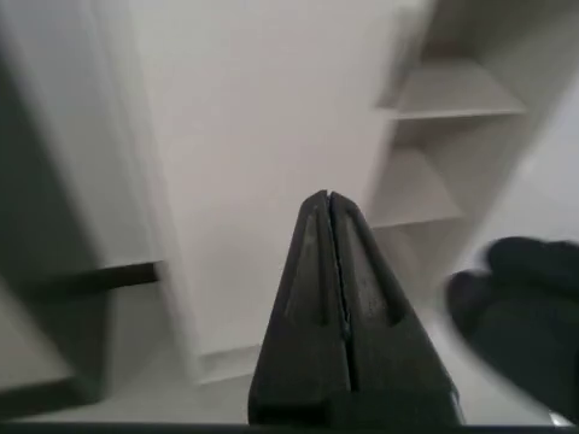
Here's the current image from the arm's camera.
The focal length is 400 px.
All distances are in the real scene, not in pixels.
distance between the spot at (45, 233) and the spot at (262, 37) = 526 millimetres.
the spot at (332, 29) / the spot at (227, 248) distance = 313 millimetres.
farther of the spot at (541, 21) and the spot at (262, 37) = The spot at (541, 21).
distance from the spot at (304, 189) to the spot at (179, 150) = 174 millimetres.
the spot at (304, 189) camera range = 532 millimetres.
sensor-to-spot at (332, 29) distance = 407 millimetres.
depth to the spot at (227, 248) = 561 millimetres.
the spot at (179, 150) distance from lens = 439 millimetres.
